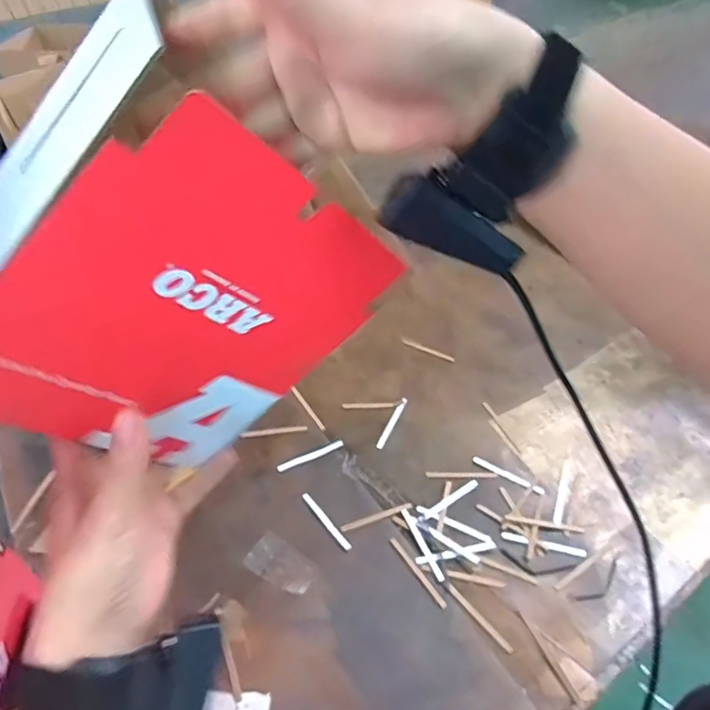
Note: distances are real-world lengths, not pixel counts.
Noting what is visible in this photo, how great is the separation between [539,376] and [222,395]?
0.638 metres

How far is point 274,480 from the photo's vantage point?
2.396 ft

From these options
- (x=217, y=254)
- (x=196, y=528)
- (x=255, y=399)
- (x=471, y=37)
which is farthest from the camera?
(x=196, y=528)

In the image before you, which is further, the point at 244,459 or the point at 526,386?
the point at 526,386

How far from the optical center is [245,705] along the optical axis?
0.565 m

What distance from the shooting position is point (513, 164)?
0.218 metres

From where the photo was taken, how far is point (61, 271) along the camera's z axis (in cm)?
23.9

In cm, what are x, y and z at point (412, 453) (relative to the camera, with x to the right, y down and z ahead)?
(7.9, 13.5, 74.8)

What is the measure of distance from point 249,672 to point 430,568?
0.224m

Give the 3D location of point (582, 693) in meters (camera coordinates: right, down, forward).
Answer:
(0.226, 0.335, 0.557)

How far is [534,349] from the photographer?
0.867 m

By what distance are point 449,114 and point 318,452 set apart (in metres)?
0.597

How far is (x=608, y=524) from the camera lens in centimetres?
66.6

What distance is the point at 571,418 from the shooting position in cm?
76.9

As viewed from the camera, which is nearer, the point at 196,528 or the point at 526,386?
the point at 196,528

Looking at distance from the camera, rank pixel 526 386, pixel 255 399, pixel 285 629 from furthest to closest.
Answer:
pixel 526 386 > pixel 285 629 > pixel 255 399

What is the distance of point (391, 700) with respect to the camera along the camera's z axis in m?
0.563

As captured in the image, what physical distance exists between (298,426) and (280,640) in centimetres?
27.8

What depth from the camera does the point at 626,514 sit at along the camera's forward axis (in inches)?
26.49

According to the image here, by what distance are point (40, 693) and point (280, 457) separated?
49.3cm

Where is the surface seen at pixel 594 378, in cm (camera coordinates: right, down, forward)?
(35.9, 3.4, 80.1)

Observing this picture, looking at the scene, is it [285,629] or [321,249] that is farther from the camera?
[285,629]

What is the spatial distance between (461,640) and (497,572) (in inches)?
3.35
